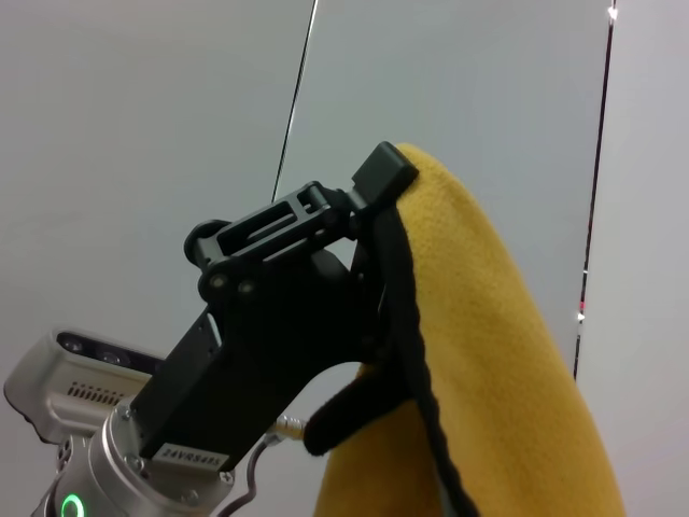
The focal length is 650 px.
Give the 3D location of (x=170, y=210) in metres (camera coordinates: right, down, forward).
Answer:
(-0.196, -0.054, 0.707)

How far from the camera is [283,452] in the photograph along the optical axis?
712mm

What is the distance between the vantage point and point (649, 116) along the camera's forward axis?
78.6cm

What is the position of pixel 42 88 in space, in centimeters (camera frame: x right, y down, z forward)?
(-32.1, -17.8, 68.4)

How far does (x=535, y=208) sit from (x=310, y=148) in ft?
0.99

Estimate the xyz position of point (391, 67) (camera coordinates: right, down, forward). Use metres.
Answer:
(0.048, -0.237, 0.802)

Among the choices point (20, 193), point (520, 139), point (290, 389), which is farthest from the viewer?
point (520, 139)

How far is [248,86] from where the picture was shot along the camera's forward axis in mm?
746

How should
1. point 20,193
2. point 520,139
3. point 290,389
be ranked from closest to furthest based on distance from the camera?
point 290,389 < point 20,193 < point 520,139

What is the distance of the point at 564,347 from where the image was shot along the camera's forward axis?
0.84 meters

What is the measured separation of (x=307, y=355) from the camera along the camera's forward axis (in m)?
0.30

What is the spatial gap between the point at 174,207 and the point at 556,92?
1.693ft

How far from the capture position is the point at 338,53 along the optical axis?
784 mm

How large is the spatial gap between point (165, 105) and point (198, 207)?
118mm

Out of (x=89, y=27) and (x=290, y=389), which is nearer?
(x=290, y=389)

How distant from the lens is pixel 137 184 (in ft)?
2.30

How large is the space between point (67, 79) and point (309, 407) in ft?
1.44

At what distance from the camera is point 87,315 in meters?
0.67

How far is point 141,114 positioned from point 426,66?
34.9cm

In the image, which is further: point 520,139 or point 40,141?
point 520,139

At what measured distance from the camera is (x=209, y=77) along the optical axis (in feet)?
2.41

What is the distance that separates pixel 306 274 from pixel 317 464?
49.4 cm

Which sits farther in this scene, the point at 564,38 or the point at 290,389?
the point at 564,38
